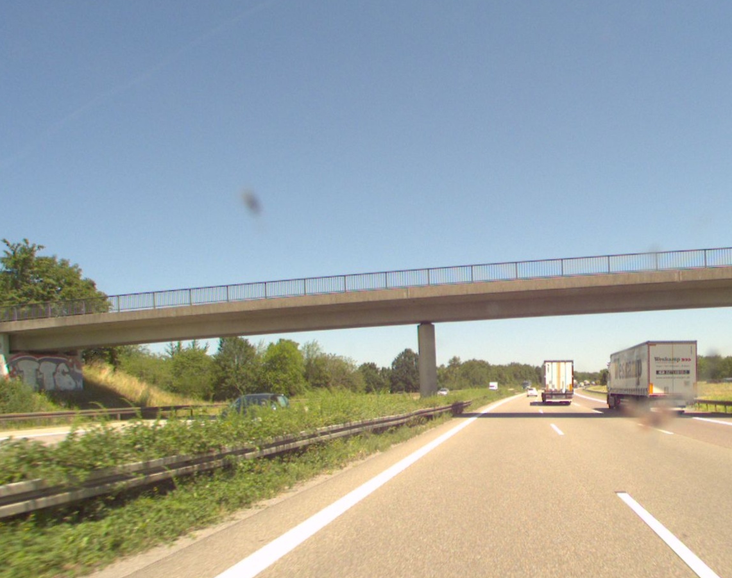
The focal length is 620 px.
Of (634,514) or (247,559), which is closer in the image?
(247,559)

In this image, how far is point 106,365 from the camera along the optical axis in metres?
56.3

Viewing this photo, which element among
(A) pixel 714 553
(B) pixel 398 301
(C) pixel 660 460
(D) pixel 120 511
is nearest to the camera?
(A) pixel 714 553

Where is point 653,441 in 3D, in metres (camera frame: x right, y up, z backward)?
(8.10, -4.16, -15.97)

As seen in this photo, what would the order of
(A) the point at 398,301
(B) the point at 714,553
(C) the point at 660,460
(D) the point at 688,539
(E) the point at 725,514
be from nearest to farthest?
(B) the point at 714,553 < (D) the point at 688,539 < (E) the point at 725,514 < (C) the point at 660,460 < (A) the point at 398,301

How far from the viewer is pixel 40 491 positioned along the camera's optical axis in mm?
6191

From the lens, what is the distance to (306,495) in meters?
9.10

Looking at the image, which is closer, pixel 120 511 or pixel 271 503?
pixel 120 511

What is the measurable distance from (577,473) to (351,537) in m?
5.50

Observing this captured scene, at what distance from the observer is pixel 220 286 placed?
38534mm

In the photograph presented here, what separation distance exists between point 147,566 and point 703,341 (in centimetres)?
2943

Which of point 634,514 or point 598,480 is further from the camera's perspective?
point 598,480

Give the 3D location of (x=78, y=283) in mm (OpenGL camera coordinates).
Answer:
(-21806, -69, -56220)

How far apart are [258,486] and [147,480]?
169cm

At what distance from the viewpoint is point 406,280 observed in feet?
113

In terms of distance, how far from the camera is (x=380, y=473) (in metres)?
11.2

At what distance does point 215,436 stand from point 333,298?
26008 mm

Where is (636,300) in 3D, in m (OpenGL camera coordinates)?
(14.44, -0.42, -31.36)

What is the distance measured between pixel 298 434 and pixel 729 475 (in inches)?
315

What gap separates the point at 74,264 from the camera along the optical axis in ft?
193

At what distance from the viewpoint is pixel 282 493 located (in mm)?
9552

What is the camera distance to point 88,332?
4395 cm

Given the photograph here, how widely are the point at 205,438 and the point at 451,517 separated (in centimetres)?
429
